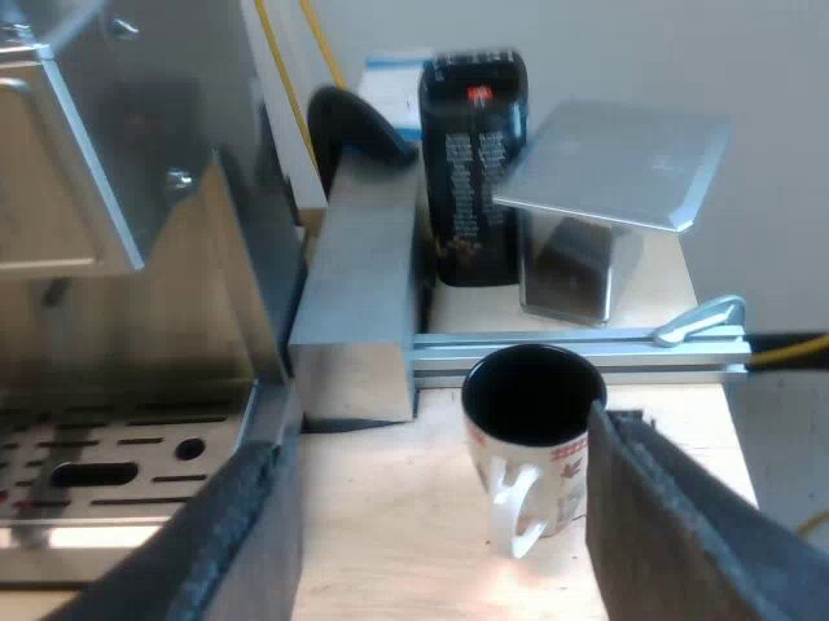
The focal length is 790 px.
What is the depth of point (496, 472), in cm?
42.6
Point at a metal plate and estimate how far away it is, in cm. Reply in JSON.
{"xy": [615, 163], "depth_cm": 58.4}
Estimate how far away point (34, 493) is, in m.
0.487
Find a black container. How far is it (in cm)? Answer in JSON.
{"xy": [472, 168], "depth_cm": 61.7}
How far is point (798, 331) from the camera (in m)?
1.644
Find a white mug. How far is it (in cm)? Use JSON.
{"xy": [543, 454], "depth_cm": 41.5}
